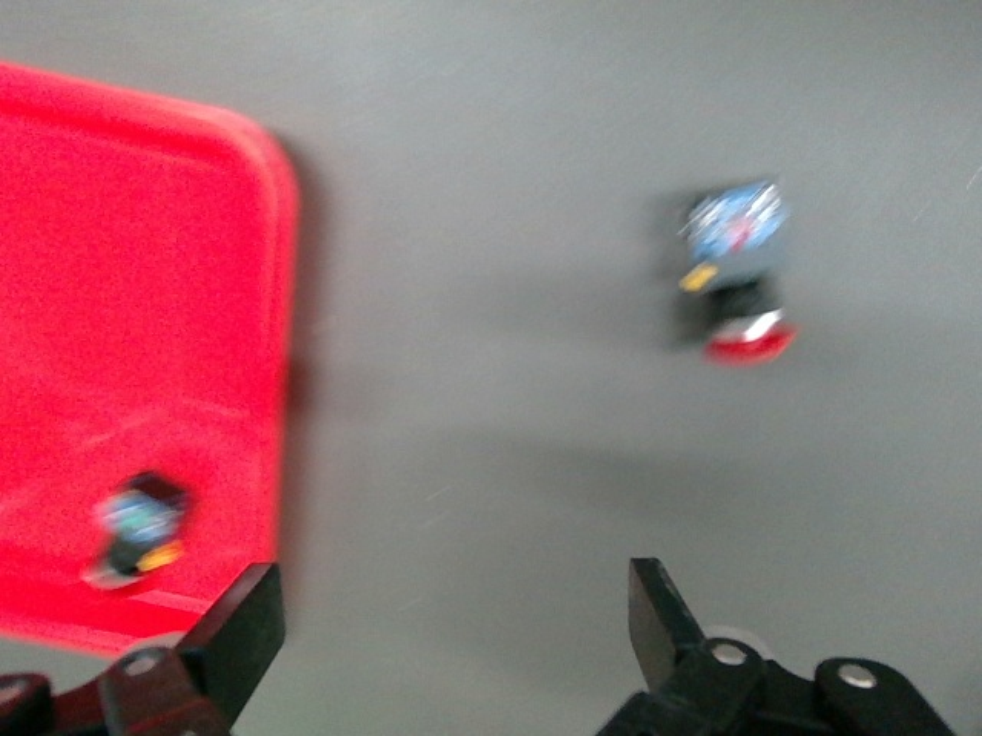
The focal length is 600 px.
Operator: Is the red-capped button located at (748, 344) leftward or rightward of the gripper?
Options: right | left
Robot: right
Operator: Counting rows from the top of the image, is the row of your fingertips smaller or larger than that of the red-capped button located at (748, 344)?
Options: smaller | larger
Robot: larger
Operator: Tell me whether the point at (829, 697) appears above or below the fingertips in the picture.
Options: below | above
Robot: below
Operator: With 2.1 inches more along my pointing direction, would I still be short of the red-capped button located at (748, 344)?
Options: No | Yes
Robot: Yes
